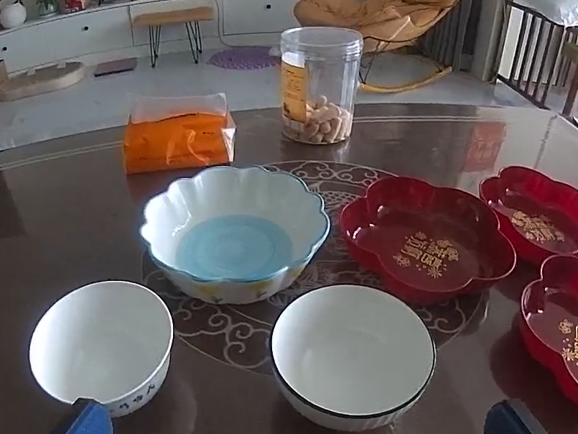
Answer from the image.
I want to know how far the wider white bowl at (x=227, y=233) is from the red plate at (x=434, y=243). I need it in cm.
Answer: Just about 22.1 cm.
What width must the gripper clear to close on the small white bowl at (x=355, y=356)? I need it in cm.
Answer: Probably around 11.2 cm.
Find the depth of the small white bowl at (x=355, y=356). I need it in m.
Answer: I'd say 0.324 m.
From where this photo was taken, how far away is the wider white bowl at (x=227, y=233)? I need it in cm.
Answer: I'd estimate 45.0 cm.
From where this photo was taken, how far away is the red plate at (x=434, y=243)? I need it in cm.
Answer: 45.9 cm, roughly.
